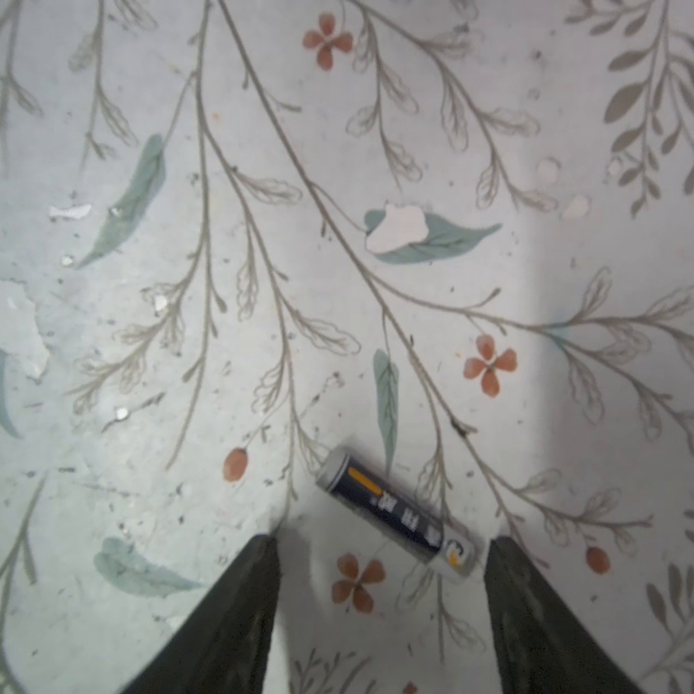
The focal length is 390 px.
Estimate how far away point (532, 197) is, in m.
0.102
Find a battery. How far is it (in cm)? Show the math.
Location: (439, 545)
Edge pixels: (326, 460), (470, 570)
Size in pixels = √((470 - 326)² + (570 - 460)²) = 181 px
True size ≈ 4.7 cm
Depth = focal length · true size / size in pixels = 390 · 4.7 / 181 = 10.1 cm
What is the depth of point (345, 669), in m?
0.100
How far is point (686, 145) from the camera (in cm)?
10.6
